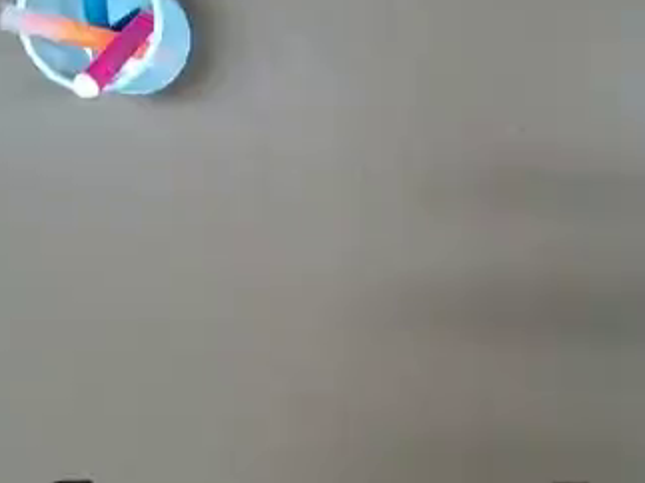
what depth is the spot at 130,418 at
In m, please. 0.624
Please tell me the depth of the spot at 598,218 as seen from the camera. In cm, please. 57.8
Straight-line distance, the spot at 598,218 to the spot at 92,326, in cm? 39.8
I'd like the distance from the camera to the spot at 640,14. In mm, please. 554
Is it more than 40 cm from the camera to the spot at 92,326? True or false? true
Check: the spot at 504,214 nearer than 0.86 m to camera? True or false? true
